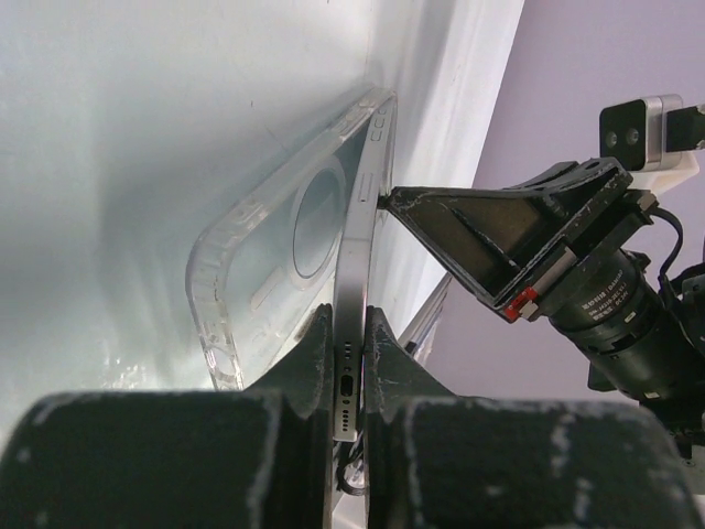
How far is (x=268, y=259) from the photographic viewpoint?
0.16m

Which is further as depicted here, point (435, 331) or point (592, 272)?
point (435, 331)

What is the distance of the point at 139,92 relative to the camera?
93 mm

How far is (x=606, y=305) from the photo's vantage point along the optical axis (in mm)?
235

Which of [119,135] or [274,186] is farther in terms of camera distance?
[274,186]

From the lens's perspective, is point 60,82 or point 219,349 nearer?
point 60,82

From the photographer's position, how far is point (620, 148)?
10.43 inches

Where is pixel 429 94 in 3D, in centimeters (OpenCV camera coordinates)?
(5.1, -11.1, 28.6)

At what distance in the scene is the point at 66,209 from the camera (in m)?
0.09

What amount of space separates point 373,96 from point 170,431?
0.19 metres

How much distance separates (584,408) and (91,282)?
0.10 m

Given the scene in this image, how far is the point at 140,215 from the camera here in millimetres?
104

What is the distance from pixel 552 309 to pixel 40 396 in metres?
0.22

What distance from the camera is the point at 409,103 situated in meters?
0.26

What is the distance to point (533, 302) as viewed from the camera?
0.735ft

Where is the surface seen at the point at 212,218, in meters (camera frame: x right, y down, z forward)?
(-0.042, -0.013, 0.128)

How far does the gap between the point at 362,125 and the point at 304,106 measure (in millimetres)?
39
